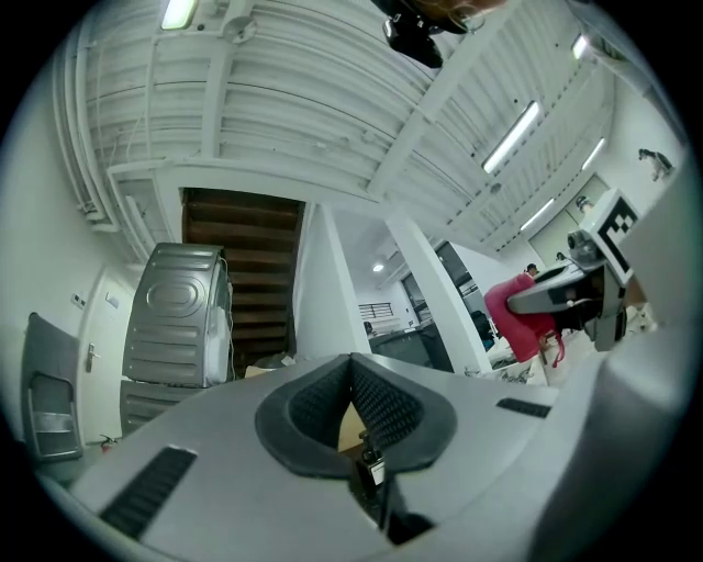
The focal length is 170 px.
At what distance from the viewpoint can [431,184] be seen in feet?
6.54

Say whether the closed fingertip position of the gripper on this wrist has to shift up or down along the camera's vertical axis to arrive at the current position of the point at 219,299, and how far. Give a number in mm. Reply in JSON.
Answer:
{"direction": "down", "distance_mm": 96}

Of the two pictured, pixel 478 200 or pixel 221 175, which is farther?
pixel 478 200

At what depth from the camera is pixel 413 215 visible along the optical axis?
241.6cm

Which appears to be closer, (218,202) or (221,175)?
(221,175)

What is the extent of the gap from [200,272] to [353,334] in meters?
0.99

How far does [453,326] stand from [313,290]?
4.389 feet

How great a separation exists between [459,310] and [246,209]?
7.148ft

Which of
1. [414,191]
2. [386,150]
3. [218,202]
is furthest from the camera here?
[414,191]

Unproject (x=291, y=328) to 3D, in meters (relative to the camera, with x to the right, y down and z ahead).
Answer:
(-0.857, 0.811, 2.379)

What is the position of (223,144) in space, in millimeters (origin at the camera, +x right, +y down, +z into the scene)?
(-1109, -1172, 1025)

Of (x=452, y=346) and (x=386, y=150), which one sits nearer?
(x=452, y=346)

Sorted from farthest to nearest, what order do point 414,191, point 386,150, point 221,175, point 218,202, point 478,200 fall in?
1. point 478,200
2. point 414,191
3. point 386,150
4. point 218,202
5. point 221,175

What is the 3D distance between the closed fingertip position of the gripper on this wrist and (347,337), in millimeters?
974

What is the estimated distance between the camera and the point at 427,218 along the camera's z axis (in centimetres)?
256.3

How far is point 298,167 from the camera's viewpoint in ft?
4.62

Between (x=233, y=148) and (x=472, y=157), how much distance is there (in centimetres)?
282.0

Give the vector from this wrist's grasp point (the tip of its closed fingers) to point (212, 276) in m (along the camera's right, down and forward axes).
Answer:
(-0.811, -0.050, 0.712)

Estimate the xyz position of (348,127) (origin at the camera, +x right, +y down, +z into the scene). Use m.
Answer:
(0.006, -1.385, 1.244)

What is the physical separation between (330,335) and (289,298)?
3.449 feet

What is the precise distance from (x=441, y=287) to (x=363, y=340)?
2.822ft

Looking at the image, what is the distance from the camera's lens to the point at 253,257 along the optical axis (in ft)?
5.54

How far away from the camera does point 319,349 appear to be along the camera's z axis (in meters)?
1.49

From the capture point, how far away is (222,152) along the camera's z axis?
1.07m

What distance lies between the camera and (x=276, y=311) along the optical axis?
212.5cm

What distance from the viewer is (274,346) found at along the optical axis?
7.314 feet

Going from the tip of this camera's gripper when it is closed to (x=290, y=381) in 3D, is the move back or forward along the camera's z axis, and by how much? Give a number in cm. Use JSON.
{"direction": "back", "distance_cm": 3.6}
